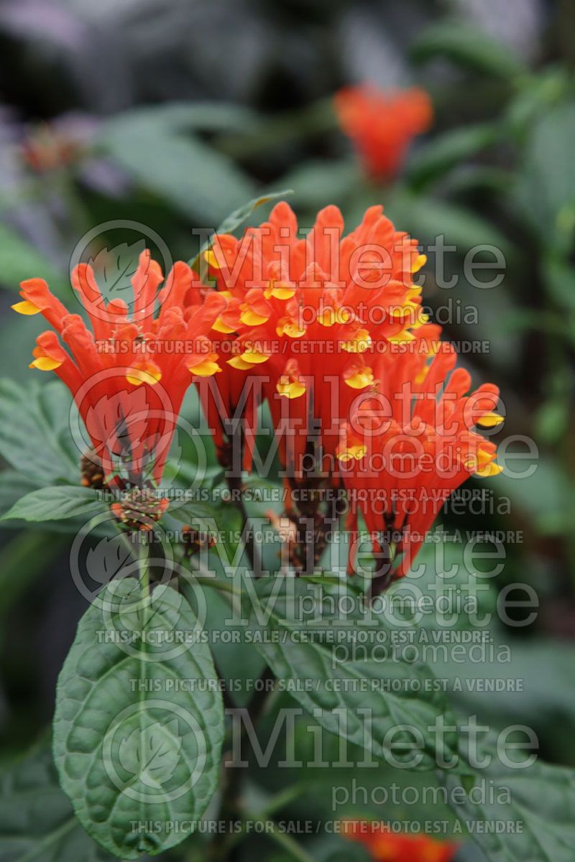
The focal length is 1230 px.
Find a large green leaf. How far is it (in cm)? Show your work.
Pixel: (139, 720)
Edge pixels: (136, 582), (136, 857)
Span in the image = 857 - 582 = 275 px
Physical span ≈ 4.7 cm
Distance from the camera = focal length · physical span / span in the image = 1230 · 4.7 / 275 = 21.0 cm
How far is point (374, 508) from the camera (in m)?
0.236
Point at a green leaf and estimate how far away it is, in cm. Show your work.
Pixel: (346, 665)
Edge pixels: (253, 582), (435, 751)
Span in the image = √((435 - 253)² + (751 - 582)²) = 248 px
Physical span ≈ 4.6 cm
Distance from the camera = focal length · physical span / span in the image = 1230 · 4.6 / 248 = 22.8 cm
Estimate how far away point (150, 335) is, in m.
0.218
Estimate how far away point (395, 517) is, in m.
0.238
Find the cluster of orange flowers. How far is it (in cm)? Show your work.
Pixel: (284, 358)
Edge pixels: (14, 306), (501, 419)
Span in the image = √((501 - 14)² + (419 - 306)²) = 500 px
Physical span ≈ 9.2 cm
Distance from the camera = focal length · physical span / span in the image = 1230 · 9.2 / 500 = 22.6 cm
